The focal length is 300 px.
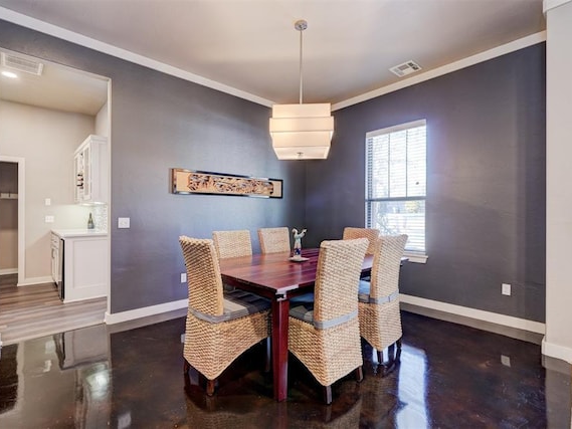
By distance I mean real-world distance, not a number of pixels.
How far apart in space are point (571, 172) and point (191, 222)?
3.88m

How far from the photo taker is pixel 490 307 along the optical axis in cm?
332

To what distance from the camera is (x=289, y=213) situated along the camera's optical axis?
16.9ft

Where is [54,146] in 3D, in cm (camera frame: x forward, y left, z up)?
(516, 398, 117)

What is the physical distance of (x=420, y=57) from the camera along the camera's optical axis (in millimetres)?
3472

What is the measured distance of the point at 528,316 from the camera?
3062mm

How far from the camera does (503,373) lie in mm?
2264

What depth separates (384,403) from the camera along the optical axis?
1.91 metres

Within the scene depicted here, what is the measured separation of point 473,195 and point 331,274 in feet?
8.15

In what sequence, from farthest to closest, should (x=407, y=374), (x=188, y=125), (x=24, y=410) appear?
1. (x=188, y=125)
2. (x=407, y=374)
3. (x=24, y=410)

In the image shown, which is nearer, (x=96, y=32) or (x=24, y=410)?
(x=24, y=410)

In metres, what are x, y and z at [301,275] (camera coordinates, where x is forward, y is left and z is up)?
(2.16, -0.11, -0.44)

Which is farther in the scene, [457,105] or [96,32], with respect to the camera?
[457,105]

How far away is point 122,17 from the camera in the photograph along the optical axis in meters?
2.75

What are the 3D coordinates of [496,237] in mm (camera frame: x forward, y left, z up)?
(3280, -2267, -251)

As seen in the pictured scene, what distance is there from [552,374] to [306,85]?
396cm

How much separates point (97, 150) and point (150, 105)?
131cm

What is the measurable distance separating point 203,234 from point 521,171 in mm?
3722

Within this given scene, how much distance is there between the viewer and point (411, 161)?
4.03 metres

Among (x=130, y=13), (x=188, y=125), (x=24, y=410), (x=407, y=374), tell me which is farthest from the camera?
(x=188, y=125)

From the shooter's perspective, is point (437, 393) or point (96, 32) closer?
point (437, 393)

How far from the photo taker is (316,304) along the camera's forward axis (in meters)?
1.91

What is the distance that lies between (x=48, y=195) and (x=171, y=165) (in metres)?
2.96
